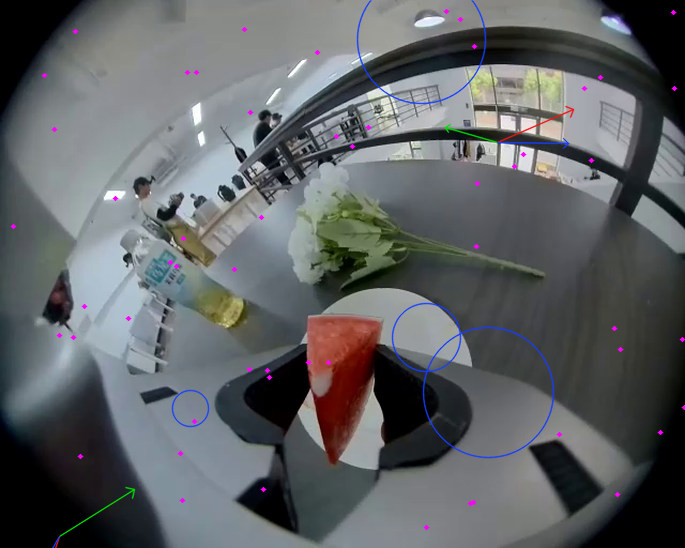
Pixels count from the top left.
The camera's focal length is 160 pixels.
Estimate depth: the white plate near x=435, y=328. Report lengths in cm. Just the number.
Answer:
10.9
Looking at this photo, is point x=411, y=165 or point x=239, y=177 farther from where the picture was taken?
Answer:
point x=239, y=177
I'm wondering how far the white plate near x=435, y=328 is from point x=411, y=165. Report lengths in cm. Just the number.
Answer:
34.3
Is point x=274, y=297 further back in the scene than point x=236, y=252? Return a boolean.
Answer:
false
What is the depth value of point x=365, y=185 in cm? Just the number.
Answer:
32.2
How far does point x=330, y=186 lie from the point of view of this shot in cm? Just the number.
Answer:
16.1
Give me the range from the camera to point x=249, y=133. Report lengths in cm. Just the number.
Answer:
411.5
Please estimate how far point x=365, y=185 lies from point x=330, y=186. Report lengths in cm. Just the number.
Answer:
19.5
